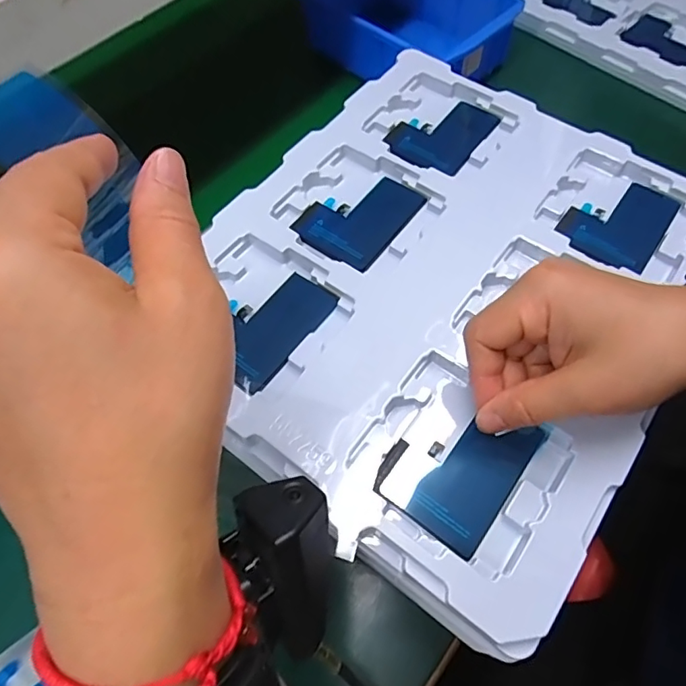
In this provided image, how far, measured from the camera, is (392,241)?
13.11 inches

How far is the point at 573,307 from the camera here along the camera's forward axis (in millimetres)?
223

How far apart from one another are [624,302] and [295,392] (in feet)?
0.545

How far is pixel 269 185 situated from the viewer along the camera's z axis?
0.349 metres

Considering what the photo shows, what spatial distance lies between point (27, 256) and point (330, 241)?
0.752ft

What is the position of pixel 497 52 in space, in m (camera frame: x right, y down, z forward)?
(0.154, -0.290, 0.503)

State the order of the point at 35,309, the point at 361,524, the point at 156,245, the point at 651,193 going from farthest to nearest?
the point at 651,193
the point at 361,524
the point at 156,245
the point at 35,309

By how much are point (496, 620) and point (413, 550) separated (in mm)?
45

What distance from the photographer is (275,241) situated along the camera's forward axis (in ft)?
1.071

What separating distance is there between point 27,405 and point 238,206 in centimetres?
24.5

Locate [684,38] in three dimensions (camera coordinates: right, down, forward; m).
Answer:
(0.362, -0.324, 0.527)

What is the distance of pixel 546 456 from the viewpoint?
267 millimetres

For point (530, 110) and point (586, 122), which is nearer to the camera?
point (530, 110)

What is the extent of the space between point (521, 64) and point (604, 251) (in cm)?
37.4

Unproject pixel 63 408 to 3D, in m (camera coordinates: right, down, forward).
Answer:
(-0.062, 0.015, 0.119)

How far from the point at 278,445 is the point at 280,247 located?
0.127 metres

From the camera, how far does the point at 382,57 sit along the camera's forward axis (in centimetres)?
48.5

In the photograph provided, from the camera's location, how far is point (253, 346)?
300 millimetres

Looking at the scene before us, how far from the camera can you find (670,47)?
0.520m

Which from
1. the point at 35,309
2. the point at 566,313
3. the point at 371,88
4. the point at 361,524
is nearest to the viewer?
the point at 35,309

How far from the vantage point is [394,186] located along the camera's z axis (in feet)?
1.169

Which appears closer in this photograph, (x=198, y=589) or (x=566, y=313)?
(x=198, y=589)

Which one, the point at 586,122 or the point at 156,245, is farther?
the point at 586,122
